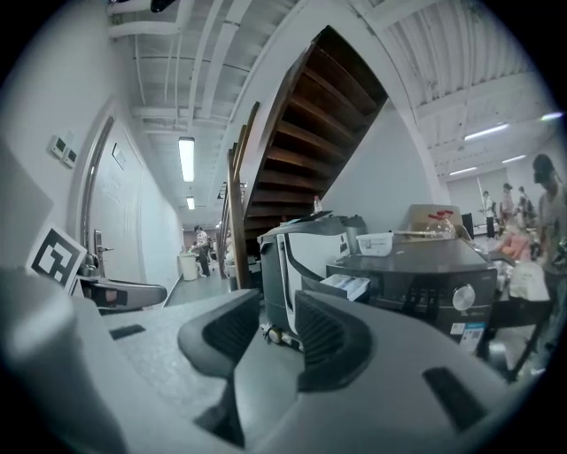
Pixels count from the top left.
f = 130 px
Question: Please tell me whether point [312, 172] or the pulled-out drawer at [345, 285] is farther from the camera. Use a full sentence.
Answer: Of point [312, 172] and the pulled-out drawer at [345, 285], the one farther from the camera is point [312, 172].

